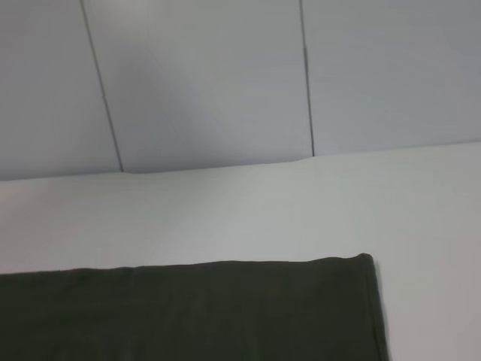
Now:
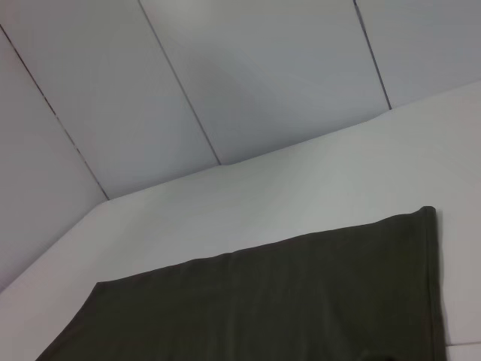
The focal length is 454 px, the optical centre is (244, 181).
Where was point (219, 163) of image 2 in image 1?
[121, 170]
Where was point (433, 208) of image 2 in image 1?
[370, 256]
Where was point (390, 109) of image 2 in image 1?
[315, 156]
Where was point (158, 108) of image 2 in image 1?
[67, 92]
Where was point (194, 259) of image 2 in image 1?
[81, 268]
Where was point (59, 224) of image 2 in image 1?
out of view
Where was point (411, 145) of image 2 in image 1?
[339, 193]
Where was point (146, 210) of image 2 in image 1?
[22, 203]
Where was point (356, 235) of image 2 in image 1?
[287, 271]
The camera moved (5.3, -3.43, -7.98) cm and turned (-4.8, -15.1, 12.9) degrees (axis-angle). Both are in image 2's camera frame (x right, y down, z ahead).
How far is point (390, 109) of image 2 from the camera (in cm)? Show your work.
Same point in image 1: (315, 156)
Lens distortion: small
With the camera's turn undone = (315, 156) rotated by (4.8, 15.1, -12.9) degrees = (434, 83)
Parallax in x = 434 - 390 = 44 px
Pixels from centre = 434 - 244 = 190 px
Depth = (focal length · move right - pixels from centre · move ahead) / parallax = (454 · 5.3 - 190 · (-7.98)) / 44 = (2406.2 - (-1516.2)) / 44 = 3922.4 / 44 = 89.1 cm
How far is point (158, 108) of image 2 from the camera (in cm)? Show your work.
Same point in image 1: (67, 92)
Lens distortion: small
With the camera's turn undone = (67, 92) rotated by (4.8, 15.1, -12.9) degrees = (174, 86)
Parallax in y = 86 - 108 = -22 px
Pixels from centre = 86 - 181 = -95 px
Depth = (focal length · move down - pixels from centre · move ahead) / parallax = (454 · (-3.43) - (-95) · (-7.98)) / (-22) = (-1557.22 - 758.1) / (-22) = -2315.32 / (-22) = 105.2 cm
